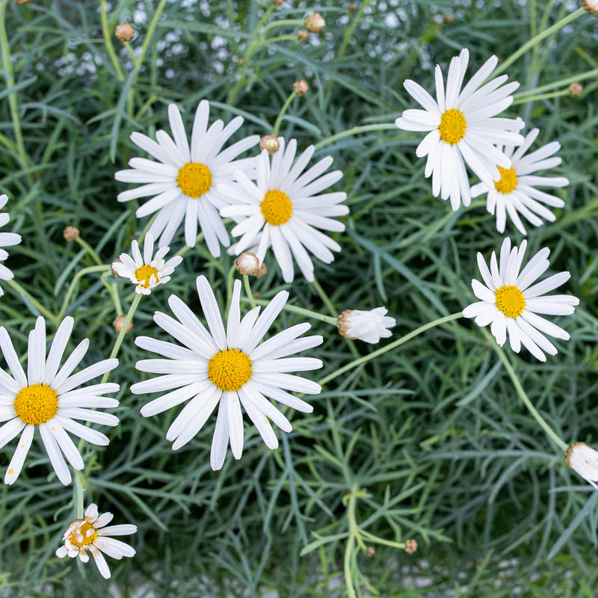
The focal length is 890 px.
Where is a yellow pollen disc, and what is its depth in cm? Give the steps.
Pixel: (229, 369)
Edge pixels: (208, 377), (250, 362)
Size in the image = √((250 − 208)² + (377 − 362)²) = 45 px
Physical size ≈ 1.4 cm
Depth = focal length × physical size / size in the image = 890 × 1.4 / 45 = 27.7 cm
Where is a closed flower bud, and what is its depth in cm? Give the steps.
Pixel: (365, 324)
Edge pixels: (338, 324), (394, 324)
Size in the image = 394 − 338 = 56 px
Physical size ≈ 1.8 cm
Depth = focal length × physical size / size in the image = 890 × 1.8 / 56 = 28.6 cm
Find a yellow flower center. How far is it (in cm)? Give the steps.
Pixel: (36, 404)
Edge pixels: (14, 407), (57, 400)
Size in the image = √((57 − 14)² + (407 − 400)²) = 44 px
Physical size ≈ 1.4 cm
Depth = focal length × physical size / size in the image = 890 × 1.4 / 44 = 28.3 cm
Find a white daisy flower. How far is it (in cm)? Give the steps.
Pixel: (226, 371)
Edge pixels: (131, 386), (321, 365)
Size in the image = √((321 − 131)² + (386 − 365)²) = 191 px
Physical size ≈ 5.9 cm
Depth = focal length × physical size / size in the image = 890 × 5.9 / 191 = 27.5 cm
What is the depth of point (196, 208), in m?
0.307
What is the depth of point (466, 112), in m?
0.298
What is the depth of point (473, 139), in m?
0.297
